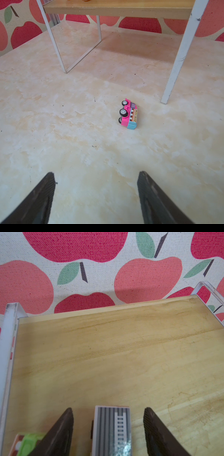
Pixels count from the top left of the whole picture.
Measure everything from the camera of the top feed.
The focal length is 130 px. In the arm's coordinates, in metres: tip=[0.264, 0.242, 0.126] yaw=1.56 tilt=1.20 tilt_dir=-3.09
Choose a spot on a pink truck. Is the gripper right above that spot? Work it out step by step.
Pink truck: pixel (128, 114)
Going straight down, the gripper lands at: (107, 202)
Offset right in the picture: about 0.048 m
Offset up in the picture: about 0.123 m
Picture right, in the arm's axes = (cos(yaw), sin(yaw)) = (cos(1.56), sin(1.56)) = (0.011, 1.000)
Picture up, in the arm's axes = (-sin(yaw), cos(yaw)) = (-1.000, 0.011)
Move = offset right * picture right + offset up * picture up = 0.048 * (0.011, 1.000) + 0.123 * (-1.000, 0.011) = (-0.122, 0.049) m
Target = tip + move = (0.264, 0.242) + (-0.122, 0.049) = (0.142, 0.291) m
Length of the move = sqrt((-0.122)^2 + 0.049^2) = 0.131 m
Lined up (within 0.02 m)? 0.131 >= 0.02, so no
